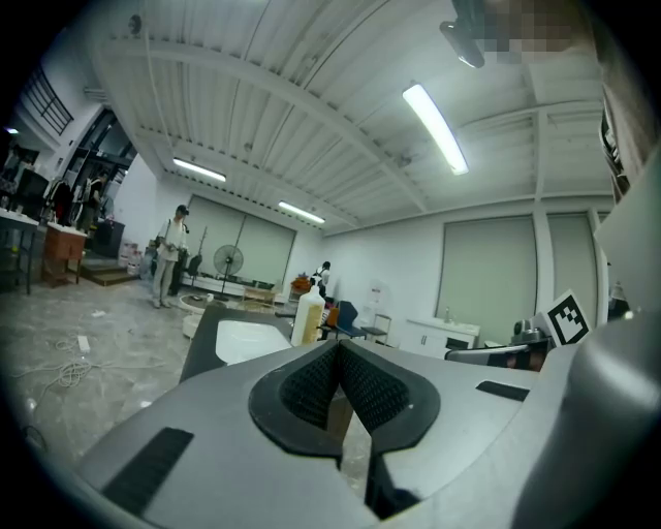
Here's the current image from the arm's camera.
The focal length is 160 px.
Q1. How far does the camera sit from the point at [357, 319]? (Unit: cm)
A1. The camera is 354.4 cm from the point at [357, 319].

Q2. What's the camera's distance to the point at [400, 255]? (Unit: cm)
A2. It's roughly 332.7 cm from the lens.

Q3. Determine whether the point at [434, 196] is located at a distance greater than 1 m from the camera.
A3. Yep.

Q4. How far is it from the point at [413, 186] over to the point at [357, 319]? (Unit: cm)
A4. Best guess: 302.7 cm.

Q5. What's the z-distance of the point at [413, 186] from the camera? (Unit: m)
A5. I'd say 2.432 m.

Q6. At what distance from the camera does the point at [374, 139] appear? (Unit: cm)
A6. 176.2 cm or so.

